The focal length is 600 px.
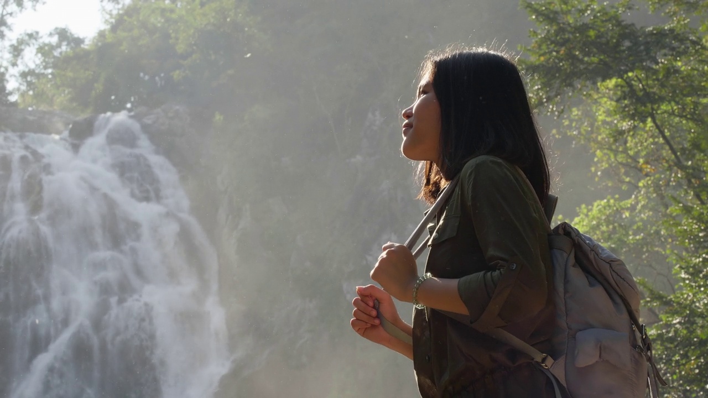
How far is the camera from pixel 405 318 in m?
20.6

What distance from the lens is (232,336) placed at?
18.6 metres

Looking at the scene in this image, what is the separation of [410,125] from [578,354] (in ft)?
2.42

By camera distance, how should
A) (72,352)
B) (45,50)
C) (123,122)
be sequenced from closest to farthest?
(72,352) < (123,122) < (45,50)

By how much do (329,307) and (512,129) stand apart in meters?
18.4

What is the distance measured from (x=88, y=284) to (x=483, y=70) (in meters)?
17.1

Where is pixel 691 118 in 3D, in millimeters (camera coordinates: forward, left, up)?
(8086, -4524, 1087)

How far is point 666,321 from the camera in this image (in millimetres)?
6812

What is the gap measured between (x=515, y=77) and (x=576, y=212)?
23533 mm

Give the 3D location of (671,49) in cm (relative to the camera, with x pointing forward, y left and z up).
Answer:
(817, -431, 203)

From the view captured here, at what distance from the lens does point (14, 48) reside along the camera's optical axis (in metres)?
23.6

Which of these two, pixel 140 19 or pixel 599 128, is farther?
pixel 140 19

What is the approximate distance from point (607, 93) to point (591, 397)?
11.7 metres

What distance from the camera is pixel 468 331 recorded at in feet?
4.16

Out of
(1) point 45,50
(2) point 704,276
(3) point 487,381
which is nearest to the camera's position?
(3) point 487,381

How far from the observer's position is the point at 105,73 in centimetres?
2372

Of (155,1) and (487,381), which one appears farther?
(155,1)

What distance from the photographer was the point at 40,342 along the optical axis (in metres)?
15.3

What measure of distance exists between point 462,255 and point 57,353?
1628 centimetres

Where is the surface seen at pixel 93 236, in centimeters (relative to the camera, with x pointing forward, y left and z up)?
(1736, 750, -108)

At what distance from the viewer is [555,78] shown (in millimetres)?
8570

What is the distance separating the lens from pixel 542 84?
28.1 ft

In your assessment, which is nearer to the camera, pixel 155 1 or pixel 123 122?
pixel 123 122
